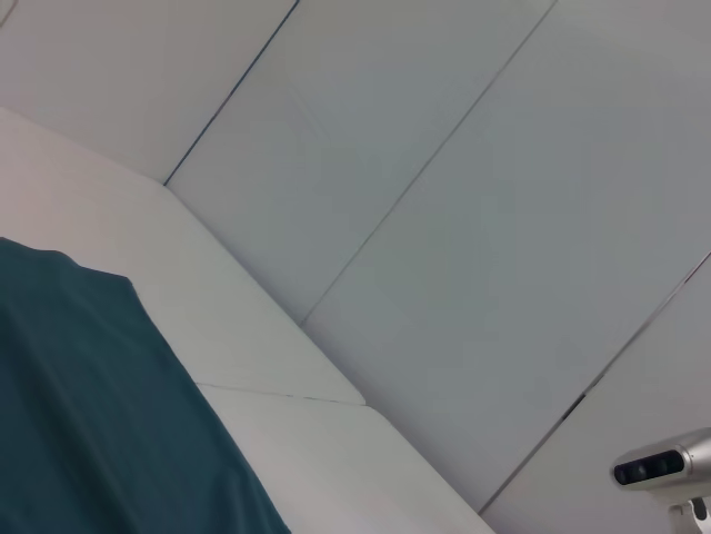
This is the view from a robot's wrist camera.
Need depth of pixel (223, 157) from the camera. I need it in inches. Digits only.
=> 46.8
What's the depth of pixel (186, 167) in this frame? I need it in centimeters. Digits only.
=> 122.3
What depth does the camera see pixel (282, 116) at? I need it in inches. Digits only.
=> 45.2
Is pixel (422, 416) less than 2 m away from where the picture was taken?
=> yes
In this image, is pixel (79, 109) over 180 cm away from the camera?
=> no
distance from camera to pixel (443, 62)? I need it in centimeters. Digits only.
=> 102.9
